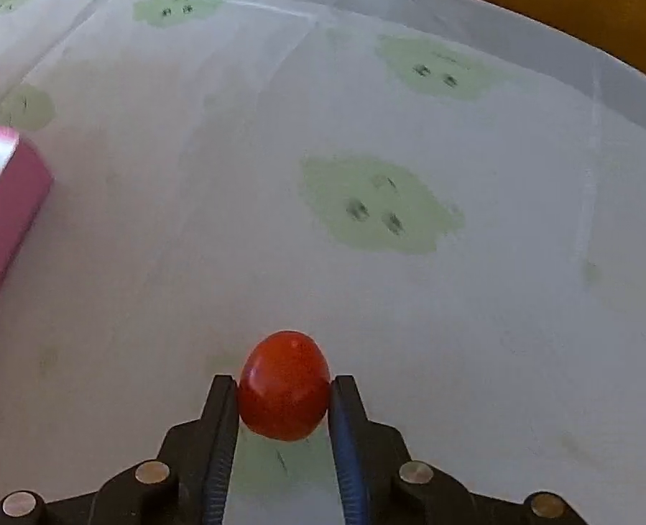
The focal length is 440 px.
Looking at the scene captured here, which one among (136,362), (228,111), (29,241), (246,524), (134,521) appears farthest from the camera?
(228,111)

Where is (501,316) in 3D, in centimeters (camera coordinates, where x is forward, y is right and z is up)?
(15.7, 6.8, -2.0)

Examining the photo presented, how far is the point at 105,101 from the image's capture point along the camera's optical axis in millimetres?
205

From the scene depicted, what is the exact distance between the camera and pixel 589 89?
211mm

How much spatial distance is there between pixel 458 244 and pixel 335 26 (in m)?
0.147

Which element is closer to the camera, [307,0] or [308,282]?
[308,282]

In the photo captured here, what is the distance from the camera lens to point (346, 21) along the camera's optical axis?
0.229 meters

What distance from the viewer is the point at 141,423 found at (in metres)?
0.139

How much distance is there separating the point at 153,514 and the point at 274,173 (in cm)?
14.5

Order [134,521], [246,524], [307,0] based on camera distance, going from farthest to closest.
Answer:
[307,0] > [246,524] > [134,521]

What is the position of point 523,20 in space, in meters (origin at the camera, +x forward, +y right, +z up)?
(0.238, 0.136, 0.158)

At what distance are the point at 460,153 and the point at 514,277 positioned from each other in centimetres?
6.2

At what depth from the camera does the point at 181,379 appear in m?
0.146

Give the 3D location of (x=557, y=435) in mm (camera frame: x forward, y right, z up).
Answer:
(138, 88, -62)

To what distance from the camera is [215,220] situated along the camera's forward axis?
0.569 feet

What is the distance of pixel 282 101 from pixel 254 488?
6.60 inches

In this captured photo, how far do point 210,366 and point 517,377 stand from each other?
11.2 cm

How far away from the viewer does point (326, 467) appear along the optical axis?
135mm

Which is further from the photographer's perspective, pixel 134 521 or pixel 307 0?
pixel 307 0

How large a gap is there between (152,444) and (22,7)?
0.372m

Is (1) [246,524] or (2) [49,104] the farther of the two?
(2) [49,104]

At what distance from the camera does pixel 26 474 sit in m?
0.126

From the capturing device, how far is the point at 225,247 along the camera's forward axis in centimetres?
16.9
